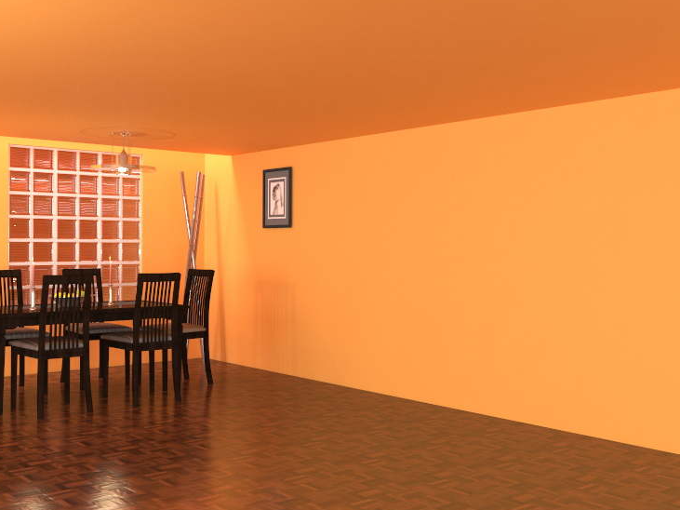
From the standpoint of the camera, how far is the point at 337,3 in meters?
2.53

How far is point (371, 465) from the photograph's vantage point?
12.0ft

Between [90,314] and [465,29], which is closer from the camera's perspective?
[465,29]

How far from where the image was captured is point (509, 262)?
4638mm

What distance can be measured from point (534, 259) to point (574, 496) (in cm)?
158

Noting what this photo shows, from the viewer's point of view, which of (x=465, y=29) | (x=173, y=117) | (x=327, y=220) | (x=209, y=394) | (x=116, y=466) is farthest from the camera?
(x=327, y=220)

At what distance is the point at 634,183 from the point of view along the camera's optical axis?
405 centimetres

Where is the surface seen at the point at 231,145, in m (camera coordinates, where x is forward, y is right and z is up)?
(6.12, -0.81, 0.81)

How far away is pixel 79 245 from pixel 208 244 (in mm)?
1122

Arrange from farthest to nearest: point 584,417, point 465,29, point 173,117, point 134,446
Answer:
point 173,117 > point 584,417 > point 134,446 > point 465,29

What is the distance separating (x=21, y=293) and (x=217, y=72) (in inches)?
112

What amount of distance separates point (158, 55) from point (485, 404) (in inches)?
108

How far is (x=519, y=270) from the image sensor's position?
15.1 ft

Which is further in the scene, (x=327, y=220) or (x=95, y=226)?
(x=95, y=226)

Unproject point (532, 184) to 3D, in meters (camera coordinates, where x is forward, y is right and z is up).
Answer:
(4.52, 1.05, 0.38)

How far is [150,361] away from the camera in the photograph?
545cm

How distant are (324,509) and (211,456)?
0.92 m

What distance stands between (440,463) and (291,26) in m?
2.03

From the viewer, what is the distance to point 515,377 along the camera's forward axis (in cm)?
461

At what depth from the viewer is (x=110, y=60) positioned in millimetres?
3318

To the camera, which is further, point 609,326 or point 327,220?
point 327,220

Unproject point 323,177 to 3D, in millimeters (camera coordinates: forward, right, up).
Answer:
(5895, -120, 556)

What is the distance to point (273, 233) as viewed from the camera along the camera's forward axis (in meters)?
6.37
